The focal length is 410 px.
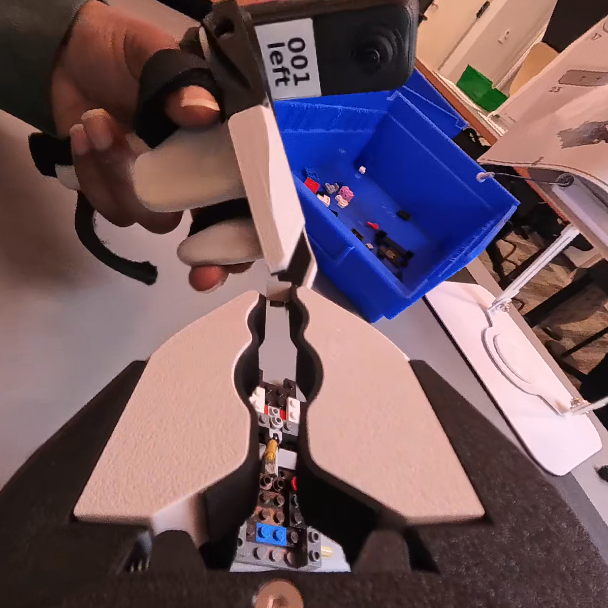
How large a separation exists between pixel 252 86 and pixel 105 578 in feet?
0.466

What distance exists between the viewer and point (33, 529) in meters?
0.058

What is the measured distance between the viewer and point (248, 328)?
4.17 inches

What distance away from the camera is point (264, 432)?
223 millimetres

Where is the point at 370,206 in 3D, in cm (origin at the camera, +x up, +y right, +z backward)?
(12.1, 8.0, -52.9)

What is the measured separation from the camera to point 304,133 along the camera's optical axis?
428 millimetres

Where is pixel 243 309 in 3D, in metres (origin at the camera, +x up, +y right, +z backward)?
(-0.002, -0.018, -0.113)

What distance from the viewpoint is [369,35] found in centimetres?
20.8

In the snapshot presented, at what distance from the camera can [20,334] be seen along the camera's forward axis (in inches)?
7.44

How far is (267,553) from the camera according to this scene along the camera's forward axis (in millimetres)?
188

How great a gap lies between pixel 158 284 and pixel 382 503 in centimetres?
22.6

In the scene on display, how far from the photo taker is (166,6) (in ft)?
2.029

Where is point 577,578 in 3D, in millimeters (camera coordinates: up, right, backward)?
(-38, 37, -57)

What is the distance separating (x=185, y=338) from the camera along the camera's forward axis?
0.332 ft

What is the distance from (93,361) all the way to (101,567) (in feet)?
0.553
